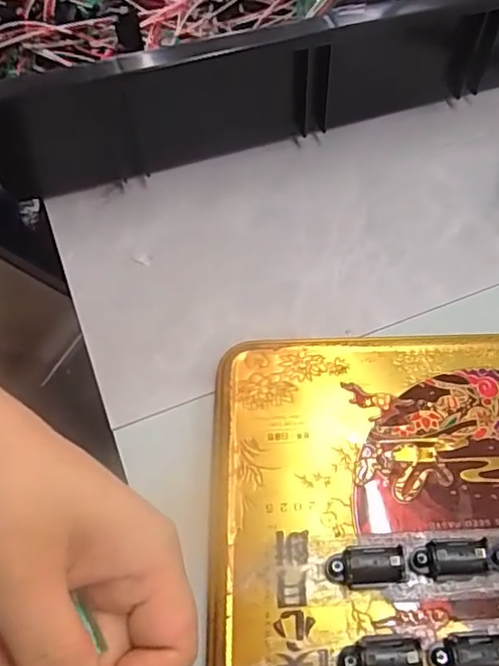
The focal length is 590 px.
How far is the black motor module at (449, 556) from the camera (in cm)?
26.9
